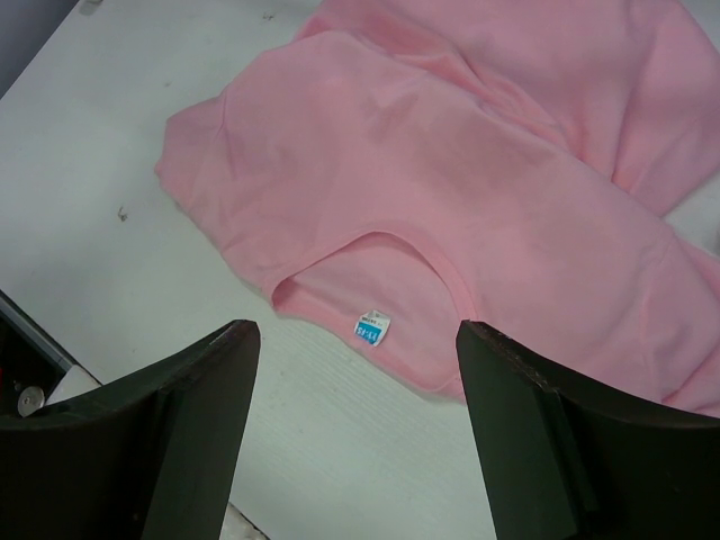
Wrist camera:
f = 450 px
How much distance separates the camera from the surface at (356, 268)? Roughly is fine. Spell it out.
three hundred eighty-two millimetres
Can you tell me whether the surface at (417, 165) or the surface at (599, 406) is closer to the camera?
the surface at (599, 406)
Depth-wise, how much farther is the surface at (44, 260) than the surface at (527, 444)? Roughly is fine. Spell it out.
three hundred eighty-four millimetres
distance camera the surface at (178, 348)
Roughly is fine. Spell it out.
four hundred four millimetres
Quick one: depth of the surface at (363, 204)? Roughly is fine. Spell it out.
three hundred ninety-nine millimetres
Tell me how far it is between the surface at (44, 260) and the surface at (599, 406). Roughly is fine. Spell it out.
five hundred fifty millimetres
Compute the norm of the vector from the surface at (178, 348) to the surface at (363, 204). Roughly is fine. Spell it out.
two hundred fourteen millimetres
